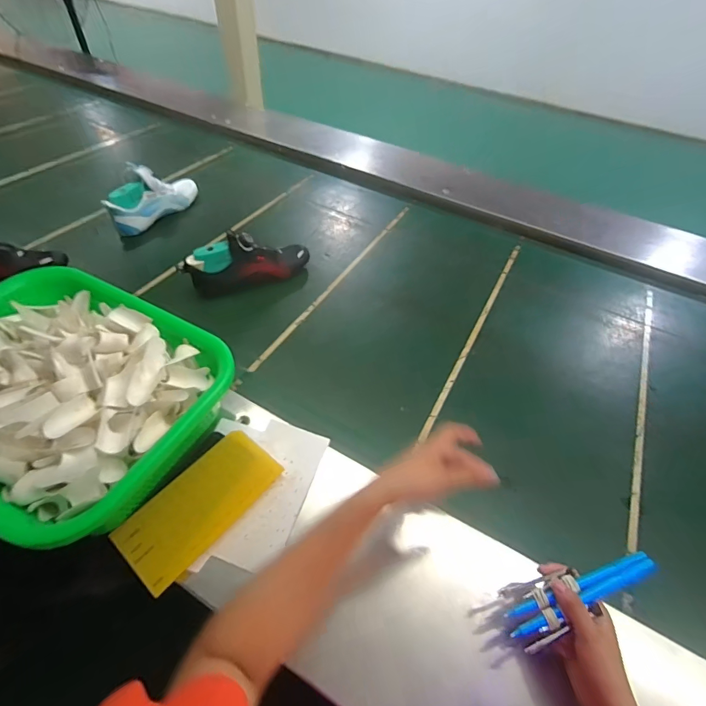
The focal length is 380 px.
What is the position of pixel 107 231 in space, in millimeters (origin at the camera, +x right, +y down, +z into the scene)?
(-639, -317, 1000)

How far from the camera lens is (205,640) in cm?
34.7

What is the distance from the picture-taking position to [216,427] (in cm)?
55.8

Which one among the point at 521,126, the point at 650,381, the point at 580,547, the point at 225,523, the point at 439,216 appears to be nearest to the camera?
the point at 225,523

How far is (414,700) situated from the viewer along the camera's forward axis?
39.5 centimetres

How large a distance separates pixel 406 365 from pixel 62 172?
119.4 cm

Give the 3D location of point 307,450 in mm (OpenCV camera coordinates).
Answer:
(-66, 141, 553)

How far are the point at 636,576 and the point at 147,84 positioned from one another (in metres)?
2.776

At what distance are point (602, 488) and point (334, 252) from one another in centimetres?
69.9

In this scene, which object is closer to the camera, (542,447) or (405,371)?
(542,447)

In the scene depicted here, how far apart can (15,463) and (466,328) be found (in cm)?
71.6

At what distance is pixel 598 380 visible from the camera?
2.426 feet

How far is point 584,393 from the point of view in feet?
2.347

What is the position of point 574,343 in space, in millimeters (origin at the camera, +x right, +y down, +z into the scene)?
(455, -20, 791)

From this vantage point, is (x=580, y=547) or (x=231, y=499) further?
(x=580, y=547)

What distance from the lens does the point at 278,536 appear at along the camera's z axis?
475mm

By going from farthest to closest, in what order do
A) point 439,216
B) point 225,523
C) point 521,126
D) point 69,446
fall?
point 521,126 → point 439,216 → point 225,523 → point 69,446

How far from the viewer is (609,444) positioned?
633 millimetres

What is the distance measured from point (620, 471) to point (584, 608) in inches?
11.28

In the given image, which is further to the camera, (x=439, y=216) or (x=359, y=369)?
(x=439, y=216)

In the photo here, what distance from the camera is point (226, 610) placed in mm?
367

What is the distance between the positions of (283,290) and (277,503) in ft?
1.507

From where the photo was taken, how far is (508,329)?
31.19 inches
